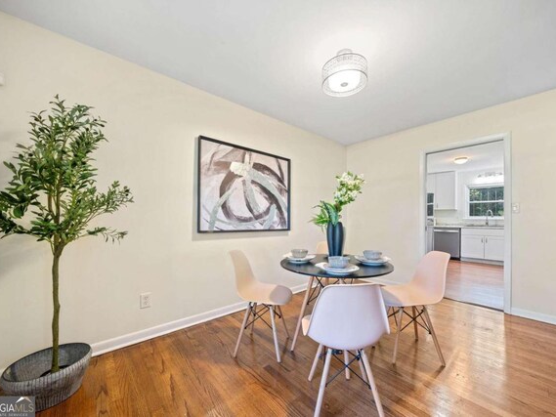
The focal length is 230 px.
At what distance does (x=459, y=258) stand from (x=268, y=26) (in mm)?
6697

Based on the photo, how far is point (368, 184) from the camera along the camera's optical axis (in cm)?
400

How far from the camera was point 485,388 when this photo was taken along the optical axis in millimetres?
1432

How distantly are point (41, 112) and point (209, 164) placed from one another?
4.13 feet

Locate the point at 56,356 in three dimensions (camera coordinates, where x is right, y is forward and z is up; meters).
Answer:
(-1.33, 1.42, -0.89)

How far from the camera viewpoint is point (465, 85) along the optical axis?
2282mm

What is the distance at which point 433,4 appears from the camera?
141 cm

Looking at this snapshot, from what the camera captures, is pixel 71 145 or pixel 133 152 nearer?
pixel 71 145

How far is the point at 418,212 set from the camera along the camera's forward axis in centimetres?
337

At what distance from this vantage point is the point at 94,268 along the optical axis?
1873mm

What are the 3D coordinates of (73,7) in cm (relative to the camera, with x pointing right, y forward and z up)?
(-135, 156, 133)

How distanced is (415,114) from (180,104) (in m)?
2.91

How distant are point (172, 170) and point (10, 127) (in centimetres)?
104

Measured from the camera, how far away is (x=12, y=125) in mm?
1604

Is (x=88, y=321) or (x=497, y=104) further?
(x=497, y=104)

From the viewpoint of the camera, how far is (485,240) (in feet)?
17.1

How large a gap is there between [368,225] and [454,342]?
2189 millimetres

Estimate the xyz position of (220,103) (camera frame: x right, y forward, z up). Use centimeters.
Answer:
(-66, 265, 122)

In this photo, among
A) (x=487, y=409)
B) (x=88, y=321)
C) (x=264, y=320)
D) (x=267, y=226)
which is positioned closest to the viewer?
(x=487, y=409)

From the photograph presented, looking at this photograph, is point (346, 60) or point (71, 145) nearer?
point (71, 145)

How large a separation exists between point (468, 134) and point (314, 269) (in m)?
2.93

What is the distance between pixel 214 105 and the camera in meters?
2.60

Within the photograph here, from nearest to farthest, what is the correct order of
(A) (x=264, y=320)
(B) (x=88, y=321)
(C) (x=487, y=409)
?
1. (C) (x=487, y=409)
2. (B) (x=88, y=321)
3. (A) (x=264, y=320)
